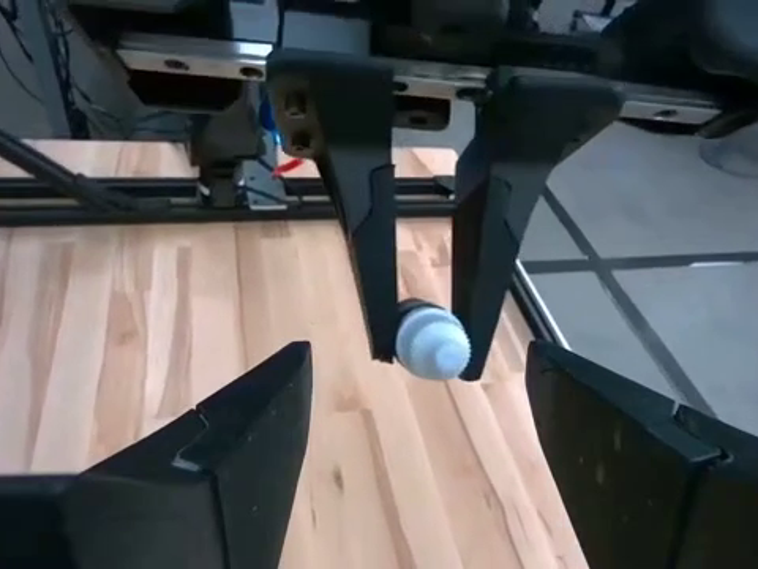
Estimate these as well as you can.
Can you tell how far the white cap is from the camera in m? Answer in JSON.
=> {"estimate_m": 0.122}
